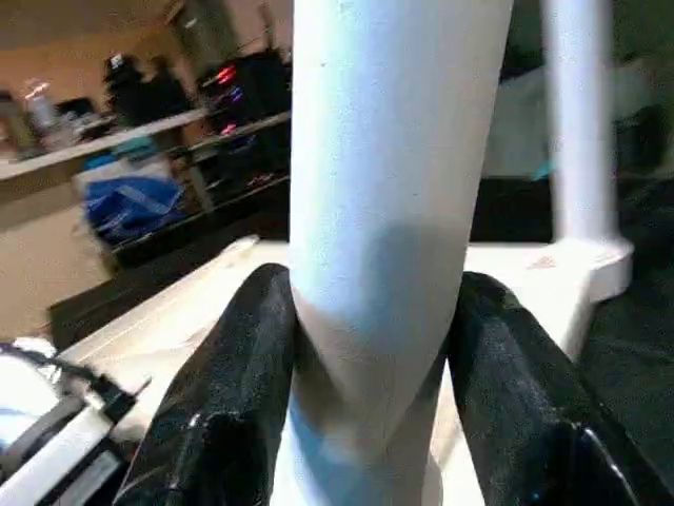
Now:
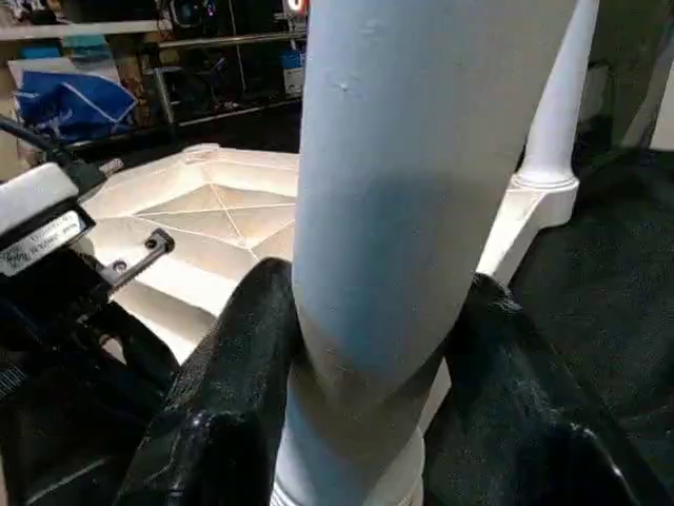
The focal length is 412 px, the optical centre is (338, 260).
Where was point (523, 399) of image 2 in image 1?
on the gripper
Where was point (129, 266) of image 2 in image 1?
hidden
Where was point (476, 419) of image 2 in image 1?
on the gripper
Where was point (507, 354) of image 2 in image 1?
on the gripper
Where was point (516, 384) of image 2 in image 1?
on the gripper
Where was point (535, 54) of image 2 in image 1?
on the gripper
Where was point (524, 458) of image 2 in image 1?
on the gripper
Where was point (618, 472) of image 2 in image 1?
on the gripper
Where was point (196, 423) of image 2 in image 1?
on the gripper
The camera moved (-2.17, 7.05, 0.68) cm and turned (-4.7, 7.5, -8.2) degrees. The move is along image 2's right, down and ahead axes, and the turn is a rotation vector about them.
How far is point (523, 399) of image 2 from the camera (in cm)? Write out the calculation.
Same point in image 1: it moves with the camera, so can't triangulate
Depth: about 6.6 cm
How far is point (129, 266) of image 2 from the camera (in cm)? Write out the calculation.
Same point in image 1: hidden, so can't triangulate
Depth: about 23.9 cm
